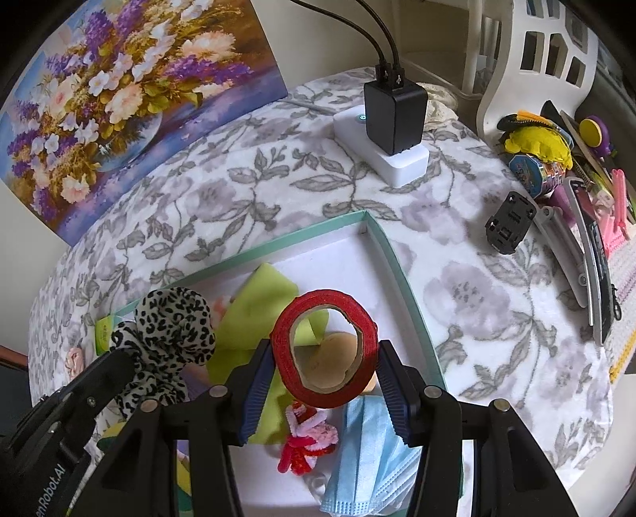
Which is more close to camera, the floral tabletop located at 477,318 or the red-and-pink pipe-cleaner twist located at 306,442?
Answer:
red-and-pink pipe-cleaner twist
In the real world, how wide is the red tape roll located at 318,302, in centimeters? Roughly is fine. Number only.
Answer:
5
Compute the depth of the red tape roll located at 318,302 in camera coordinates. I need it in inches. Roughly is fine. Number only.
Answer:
5
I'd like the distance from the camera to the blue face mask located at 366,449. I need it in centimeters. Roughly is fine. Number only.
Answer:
12
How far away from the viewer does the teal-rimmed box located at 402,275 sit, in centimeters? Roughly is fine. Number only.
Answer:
16
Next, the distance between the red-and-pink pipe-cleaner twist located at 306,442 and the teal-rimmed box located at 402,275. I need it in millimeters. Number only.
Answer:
132
